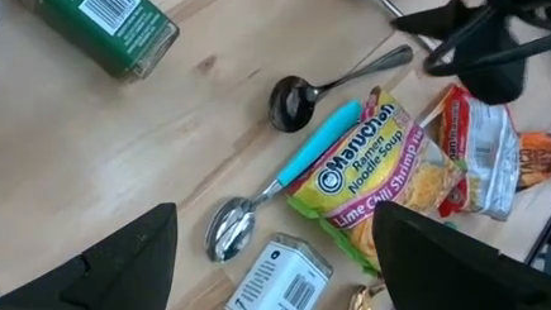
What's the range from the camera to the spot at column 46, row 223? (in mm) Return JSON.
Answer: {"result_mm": 247}
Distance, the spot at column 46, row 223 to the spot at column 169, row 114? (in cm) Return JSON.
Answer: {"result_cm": 10.8}
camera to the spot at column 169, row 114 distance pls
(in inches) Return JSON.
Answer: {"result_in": 11.4}
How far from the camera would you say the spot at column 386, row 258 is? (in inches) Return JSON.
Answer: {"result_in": 4.0}
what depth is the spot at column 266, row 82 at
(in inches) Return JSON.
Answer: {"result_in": 13.3}
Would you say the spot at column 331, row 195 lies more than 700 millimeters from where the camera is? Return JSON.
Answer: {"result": false}
